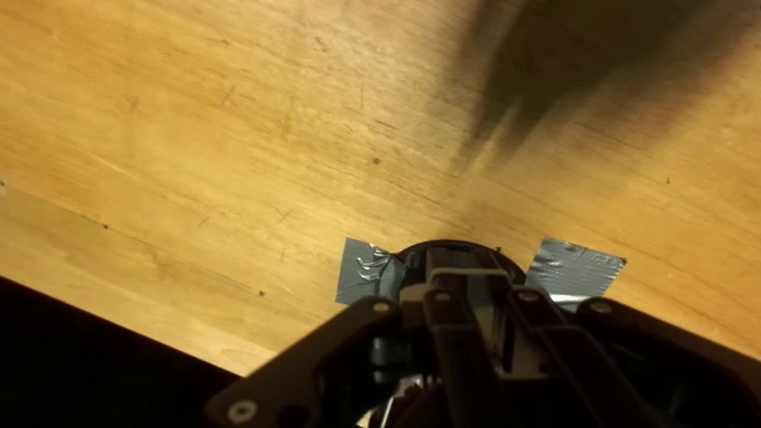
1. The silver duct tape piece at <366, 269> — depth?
The depth is 0.307 m.
